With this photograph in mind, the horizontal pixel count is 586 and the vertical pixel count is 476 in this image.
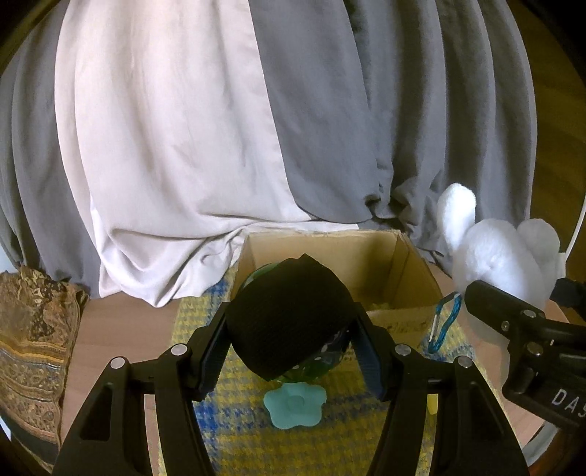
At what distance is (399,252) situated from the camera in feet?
1.020

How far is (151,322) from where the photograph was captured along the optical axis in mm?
378

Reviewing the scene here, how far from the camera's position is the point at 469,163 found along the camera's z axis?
344 mm

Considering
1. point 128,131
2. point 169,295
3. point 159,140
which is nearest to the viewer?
point 128,131

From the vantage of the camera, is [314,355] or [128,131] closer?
[314,355]

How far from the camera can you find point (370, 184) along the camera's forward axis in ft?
1.371

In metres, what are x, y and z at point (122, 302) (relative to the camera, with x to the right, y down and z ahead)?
(-0.403, 0.129, 0.420)

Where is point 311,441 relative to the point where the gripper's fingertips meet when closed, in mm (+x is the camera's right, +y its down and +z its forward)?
(27, 210, 76)

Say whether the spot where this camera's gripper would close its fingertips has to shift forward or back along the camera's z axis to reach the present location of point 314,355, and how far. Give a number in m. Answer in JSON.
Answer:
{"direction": "back", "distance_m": 0.044}

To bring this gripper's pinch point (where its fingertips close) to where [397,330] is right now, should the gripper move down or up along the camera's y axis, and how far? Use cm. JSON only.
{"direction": "down", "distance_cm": 5.4}

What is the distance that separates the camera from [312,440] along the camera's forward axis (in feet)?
0.681

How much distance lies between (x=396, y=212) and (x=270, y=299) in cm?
51.0

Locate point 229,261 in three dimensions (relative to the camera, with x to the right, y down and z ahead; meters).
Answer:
(-0.137, 0.029, 0.491)

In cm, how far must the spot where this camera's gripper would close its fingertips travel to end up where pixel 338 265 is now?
22.8

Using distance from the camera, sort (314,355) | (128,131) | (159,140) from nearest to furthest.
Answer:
1. (314,355)
2. (128,131)
3. (159,140)

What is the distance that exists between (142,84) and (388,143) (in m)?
0.486

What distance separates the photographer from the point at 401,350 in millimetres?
70

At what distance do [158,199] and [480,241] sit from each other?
403 millimetres

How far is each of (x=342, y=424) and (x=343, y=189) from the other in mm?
410

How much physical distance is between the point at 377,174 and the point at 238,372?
17.30 inches

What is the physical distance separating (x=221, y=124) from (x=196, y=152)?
6.5cm

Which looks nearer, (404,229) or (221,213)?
(221,213)

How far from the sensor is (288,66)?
0.297 metres

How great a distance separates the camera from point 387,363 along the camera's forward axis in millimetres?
66

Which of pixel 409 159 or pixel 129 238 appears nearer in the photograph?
pixel 129 238

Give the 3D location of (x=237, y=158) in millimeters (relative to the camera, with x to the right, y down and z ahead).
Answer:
(-90, -155, 359)

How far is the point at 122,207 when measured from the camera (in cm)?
28.0
